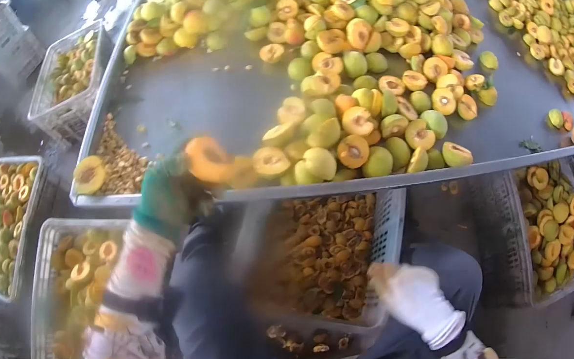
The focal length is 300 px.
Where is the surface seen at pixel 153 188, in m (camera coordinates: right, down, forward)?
(-0.158, 0.013, 0.332)

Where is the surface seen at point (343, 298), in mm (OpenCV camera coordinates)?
(167, 335, 786)

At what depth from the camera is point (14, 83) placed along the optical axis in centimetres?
135.4

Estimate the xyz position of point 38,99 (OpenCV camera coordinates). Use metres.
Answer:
(-1.101, -0.336, 0.958)

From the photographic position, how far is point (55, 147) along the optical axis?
44.53 inches

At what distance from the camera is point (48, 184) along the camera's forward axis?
2.798ft

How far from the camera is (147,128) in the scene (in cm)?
64.6

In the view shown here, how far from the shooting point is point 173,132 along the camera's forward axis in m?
0.629

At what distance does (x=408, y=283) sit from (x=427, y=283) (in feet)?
0.096

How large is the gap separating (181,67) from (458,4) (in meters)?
0.956

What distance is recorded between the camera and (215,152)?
1.247ft

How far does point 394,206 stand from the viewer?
2.389ft

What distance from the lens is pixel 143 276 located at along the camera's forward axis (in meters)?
0.319

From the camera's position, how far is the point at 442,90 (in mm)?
615

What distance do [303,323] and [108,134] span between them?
716 millimetres

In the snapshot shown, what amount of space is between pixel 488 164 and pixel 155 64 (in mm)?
881
